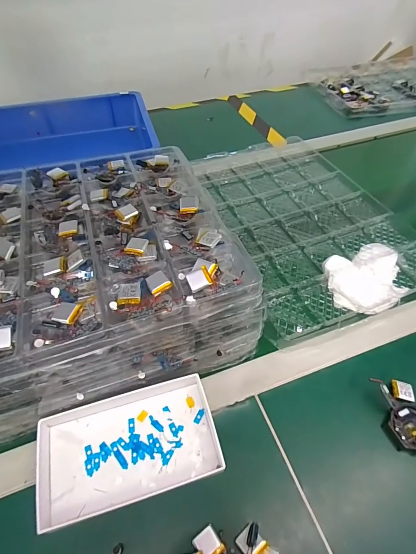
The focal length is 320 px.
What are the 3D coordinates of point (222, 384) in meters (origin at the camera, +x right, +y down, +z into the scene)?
(0.017, 0.129, 0.390)

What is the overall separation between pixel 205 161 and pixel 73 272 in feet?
1.421

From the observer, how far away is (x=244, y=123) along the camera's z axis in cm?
81.2

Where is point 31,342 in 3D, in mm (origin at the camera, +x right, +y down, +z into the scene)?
(-157, 58, 283)

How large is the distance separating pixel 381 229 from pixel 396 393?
0.282 meters

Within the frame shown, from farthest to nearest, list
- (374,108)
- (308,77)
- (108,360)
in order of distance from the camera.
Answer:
1. (308,77)
2. (374,108)
3. (108,360)

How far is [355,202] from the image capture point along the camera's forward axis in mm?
584

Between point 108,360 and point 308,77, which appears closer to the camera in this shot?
point 108,360

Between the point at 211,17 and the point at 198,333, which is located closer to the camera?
the point at 198,333

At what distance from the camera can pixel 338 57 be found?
6.448 feet

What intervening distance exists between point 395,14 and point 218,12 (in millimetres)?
1079

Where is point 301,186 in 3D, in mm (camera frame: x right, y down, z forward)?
(180, -175, 622)

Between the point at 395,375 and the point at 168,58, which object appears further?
the point at 168,58

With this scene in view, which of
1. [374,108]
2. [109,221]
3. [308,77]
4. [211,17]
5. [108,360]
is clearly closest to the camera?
[108,360]

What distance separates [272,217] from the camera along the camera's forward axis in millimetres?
569

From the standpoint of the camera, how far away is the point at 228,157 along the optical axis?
2.219 feet

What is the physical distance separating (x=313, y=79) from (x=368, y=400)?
0.977m

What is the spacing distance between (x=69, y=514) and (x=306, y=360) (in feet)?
0.989

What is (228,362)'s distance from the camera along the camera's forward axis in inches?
15.73

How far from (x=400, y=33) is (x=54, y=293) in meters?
2.586

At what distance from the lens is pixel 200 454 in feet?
1.119

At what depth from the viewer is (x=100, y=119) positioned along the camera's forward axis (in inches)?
30.41

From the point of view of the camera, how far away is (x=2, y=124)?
2.443 ft
